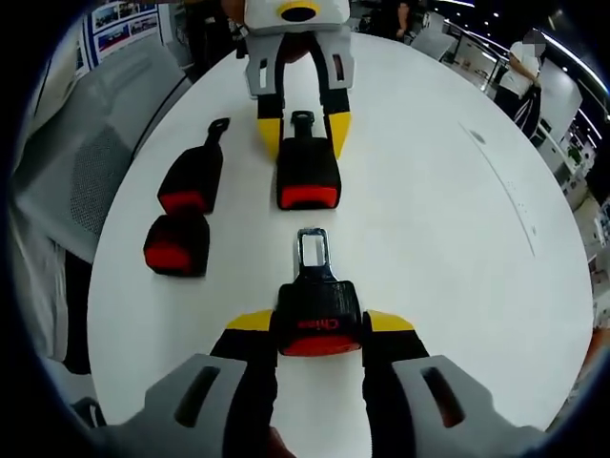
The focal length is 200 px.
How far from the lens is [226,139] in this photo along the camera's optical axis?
0.220m

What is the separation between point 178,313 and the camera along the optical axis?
0.122 metres

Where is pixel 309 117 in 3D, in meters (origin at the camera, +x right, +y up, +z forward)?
(-0.001, 0.132, 0.216)

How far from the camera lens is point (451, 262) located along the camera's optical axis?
156 millimetres

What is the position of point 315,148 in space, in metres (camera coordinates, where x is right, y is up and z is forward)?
(0.005, 0.072, 0.173)

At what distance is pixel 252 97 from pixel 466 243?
0.256 metres

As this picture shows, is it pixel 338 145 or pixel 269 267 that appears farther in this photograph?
pixel 338 145

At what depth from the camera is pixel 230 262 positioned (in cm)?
14.6

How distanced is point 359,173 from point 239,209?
0.125 m

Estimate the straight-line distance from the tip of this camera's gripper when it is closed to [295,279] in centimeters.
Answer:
3.2

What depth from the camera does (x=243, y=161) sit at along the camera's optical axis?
0.660 feet

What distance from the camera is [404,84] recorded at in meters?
0.348

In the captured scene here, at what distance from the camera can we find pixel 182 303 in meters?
0.126

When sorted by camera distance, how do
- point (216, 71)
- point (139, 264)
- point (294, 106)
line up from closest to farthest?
point (139, 264) < point (294, 106) < point (216, 71)

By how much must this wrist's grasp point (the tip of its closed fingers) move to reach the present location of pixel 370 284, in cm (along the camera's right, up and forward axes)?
(4.2, 1.9, 1.9)

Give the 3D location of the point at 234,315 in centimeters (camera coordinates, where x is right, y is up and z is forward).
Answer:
(-5.3, -6.1, 12.7)

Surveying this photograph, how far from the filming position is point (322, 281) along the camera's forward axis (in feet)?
0.420

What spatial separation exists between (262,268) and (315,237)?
4.7 cm

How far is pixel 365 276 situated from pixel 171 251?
144mm

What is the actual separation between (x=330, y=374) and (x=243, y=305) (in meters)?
0.078

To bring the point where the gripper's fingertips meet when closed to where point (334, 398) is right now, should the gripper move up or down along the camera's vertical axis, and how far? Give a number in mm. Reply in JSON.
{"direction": "down", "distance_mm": 54}

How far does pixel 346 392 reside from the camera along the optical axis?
0.103m

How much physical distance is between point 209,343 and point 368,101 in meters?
0.380

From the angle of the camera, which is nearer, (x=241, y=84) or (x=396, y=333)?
(x=396, y=333)

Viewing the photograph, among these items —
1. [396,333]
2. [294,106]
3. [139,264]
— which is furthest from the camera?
[294,106]

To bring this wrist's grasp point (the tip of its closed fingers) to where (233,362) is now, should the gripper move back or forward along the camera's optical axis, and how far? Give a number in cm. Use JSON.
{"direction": "back", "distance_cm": 6.6}

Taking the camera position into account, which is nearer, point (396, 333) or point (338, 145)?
point (396, 333)
